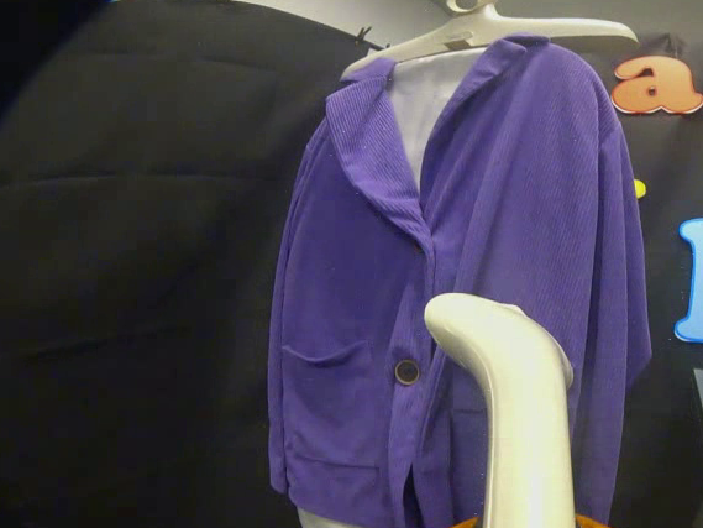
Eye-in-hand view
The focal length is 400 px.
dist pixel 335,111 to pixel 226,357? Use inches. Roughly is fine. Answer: Approximately 30 in
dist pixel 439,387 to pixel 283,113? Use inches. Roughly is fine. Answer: Approximately 41 in
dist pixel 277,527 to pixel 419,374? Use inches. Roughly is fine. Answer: Approximately 40 in
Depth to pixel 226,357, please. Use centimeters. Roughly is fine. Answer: Approximately 96 cm
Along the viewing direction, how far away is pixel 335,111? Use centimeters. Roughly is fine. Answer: Approximately 41 cm
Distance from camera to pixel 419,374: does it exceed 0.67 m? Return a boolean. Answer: False
